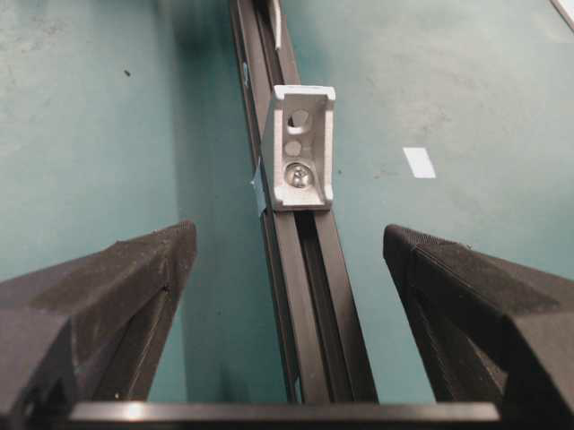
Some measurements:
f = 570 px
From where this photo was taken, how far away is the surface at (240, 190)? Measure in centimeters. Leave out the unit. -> 22.5
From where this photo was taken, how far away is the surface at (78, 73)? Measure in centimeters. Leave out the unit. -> 25.1
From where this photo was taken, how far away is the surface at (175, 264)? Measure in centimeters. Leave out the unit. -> 14.6
